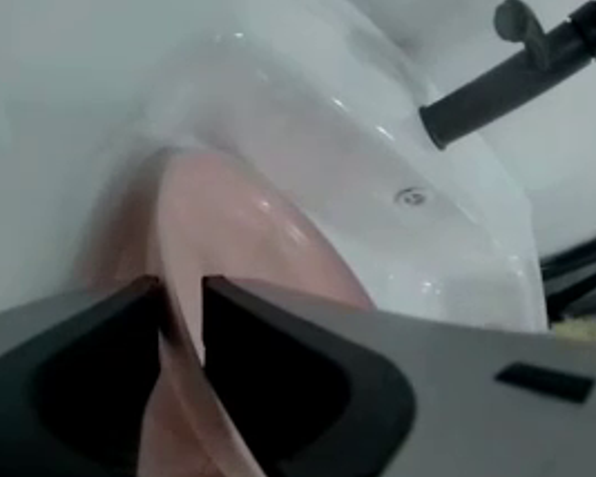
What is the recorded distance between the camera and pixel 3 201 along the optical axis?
8.0 cm

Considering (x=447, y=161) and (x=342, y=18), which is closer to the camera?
(x=342, y=18)

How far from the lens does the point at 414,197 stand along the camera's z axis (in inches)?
12.81

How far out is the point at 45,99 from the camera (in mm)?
88

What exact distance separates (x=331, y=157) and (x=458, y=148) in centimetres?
17.4

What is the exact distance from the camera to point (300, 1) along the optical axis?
0.217m

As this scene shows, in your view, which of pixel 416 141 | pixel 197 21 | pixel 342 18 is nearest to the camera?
pixel 197 21

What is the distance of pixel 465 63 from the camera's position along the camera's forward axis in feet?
1.126

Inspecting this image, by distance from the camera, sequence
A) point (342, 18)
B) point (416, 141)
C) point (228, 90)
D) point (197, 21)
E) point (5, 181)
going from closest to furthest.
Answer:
point (5, 181), point (197, 21), point (228, 90), point (342, 18), point (416, 141)

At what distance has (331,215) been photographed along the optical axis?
0.326 metres

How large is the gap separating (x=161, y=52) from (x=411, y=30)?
27.4 cm

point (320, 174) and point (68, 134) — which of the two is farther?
point (320, 174)

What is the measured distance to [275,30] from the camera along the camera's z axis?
0.196 meters

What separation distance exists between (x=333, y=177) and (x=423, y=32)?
0.179 meters

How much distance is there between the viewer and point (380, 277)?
0.386 metres

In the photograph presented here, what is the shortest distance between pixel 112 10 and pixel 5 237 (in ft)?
0.360

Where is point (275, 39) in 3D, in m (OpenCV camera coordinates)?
(-0.007, -0.126, 0.195)

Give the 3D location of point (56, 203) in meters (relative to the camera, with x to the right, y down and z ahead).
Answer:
(-0.080, -0.007, 0.096)

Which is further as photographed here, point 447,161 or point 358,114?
point 447,161

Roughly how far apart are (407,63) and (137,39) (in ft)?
0.929

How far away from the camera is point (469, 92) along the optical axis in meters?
0.289

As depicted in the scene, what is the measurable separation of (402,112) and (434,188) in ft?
0.243

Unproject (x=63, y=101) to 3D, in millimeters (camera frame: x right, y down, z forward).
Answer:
(-83, -46, 94)
